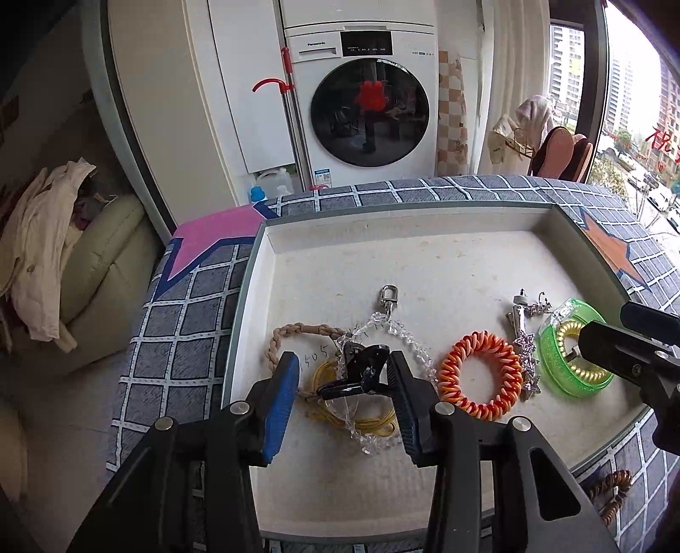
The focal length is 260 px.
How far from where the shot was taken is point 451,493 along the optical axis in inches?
1.74

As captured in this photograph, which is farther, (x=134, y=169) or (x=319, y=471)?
(x=134, y=169)

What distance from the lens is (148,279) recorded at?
0.791m

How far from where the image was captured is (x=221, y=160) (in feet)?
2.224

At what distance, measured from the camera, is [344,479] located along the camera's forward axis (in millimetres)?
108

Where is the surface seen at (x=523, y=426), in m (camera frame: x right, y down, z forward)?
(0.058, 0.043, 0.061)

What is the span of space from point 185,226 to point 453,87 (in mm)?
1228

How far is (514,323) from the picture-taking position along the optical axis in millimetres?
145

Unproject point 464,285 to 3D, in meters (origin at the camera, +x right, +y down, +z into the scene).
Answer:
(0.091, -0.004, 0.181)

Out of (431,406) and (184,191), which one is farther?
(184,191)

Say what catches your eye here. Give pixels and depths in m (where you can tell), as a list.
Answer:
- brown coil (612, 489)
- counter (183, 323): 0.191 m

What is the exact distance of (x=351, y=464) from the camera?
113 millimetres

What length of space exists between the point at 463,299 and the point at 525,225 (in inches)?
5.02

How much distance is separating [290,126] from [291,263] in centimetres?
72.8

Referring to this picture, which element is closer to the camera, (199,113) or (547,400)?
(547,400)

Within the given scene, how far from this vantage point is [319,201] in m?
0.274

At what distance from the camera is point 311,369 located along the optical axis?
0.496 feet

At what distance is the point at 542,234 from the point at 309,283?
0.240 metres
